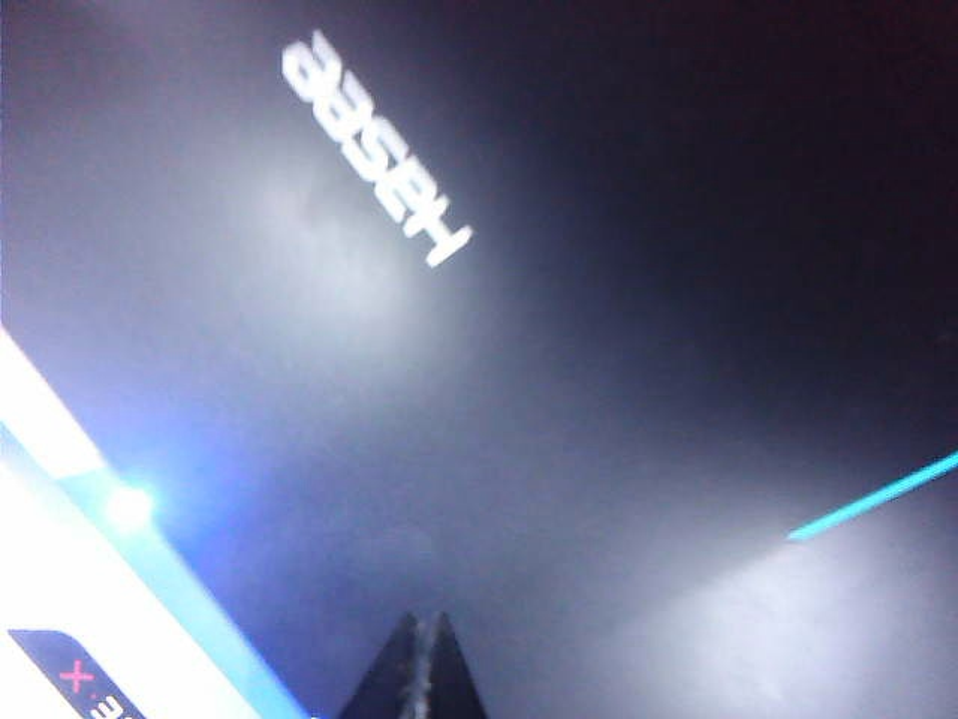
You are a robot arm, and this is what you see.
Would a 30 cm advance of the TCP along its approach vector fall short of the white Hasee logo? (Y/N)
N
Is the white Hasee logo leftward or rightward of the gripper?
left
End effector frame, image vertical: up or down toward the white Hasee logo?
up
